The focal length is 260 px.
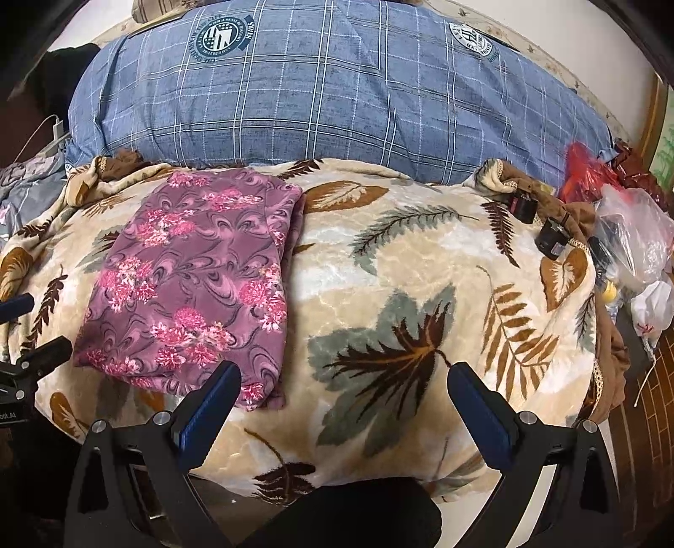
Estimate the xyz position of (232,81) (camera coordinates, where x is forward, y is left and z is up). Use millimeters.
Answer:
(368, 224, 421)

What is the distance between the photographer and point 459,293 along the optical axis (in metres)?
0.240

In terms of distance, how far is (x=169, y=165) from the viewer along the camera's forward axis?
435 millimetres

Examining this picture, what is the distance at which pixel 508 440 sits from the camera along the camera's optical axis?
5.6 cm

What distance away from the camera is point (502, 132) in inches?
17.39

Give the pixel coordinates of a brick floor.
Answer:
[657,421]

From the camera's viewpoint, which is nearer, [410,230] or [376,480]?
[376,480]

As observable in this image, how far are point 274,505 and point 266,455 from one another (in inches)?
2.59

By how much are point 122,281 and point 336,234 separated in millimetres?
233

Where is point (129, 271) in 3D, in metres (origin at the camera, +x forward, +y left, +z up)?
(0.174, 0.190, 0.015)

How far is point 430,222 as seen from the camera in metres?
0.335

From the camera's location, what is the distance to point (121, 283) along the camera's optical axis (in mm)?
167

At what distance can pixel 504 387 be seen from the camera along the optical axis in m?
0.202

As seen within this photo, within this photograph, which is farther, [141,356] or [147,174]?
[147,174]

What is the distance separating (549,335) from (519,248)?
166 mm

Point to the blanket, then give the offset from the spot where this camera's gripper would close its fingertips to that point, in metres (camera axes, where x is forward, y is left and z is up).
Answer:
(413, 295), offset (0.115, -0.068, 0.029)

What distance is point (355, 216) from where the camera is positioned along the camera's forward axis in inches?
12.99

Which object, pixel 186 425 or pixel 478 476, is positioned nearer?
pixel 186 425

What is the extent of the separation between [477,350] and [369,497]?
0.166 m
